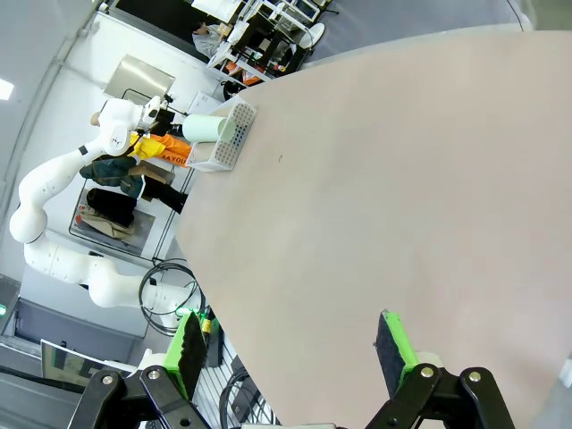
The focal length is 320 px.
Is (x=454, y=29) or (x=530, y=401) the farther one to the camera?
(x=454, y=29)

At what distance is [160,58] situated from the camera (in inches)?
145.72

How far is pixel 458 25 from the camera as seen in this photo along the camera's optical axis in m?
1.44

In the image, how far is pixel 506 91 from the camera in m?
0.28

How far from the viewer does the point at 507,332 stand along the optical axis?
220 millimetres

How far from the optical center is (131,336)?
4371 millimetres

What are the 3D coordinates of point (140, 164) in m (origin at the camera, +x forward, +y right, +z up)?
(3.520, -1.723, 0.720)

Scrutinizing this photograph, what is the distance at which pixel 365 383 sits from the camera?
318mm

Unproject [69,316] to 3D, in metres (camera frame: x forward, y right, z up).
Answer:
(3.895, -3.204, -1.347)

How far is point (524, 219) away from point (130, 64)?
450.4cm

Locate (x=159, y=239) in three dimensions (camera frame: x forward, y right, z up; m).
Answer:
(4.272, -1.768, -0.205)

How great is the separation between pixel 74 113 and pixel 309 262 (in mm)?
4277

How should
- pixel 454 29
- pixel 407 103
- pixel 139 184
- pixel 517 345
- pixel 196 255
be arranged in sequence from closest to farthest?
1. pixel 517 345
2. pixel 407 103
3. pixel 196 255
4. pixel 454 29
5. pixel 139 184

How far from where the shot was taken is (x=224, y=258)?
2.334 feet

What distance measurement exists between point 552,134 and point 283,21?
3.38 meters

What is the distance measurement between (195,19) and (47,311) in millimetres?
4681

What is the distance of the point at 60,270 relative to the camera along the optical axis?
0.83 m

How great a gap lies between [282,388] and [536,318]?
1.110ft

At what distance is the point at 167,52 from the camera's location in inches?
146.12

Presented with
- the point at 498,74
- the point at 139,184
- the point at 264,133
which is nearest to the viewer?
the point at 498,74

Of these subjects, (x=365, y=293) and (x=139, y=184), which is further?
(x=139, y=184)

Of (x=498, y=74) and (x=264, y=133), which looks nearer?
(x=498, y=74)

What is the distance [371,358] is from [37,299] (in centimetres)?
482.3
